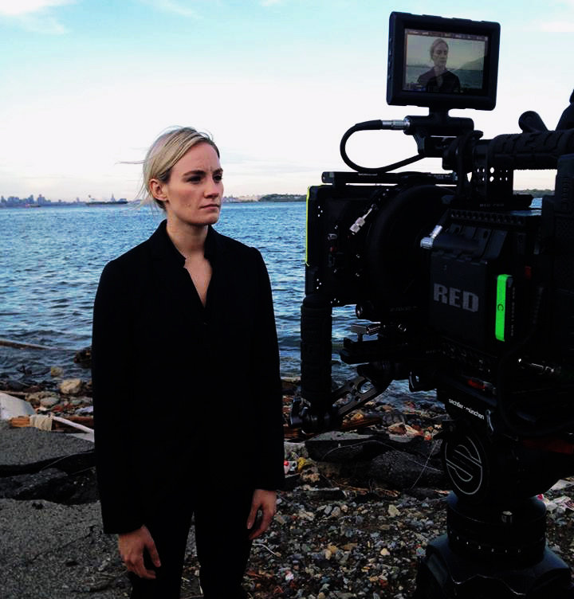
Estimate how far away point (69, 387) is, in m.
10.52
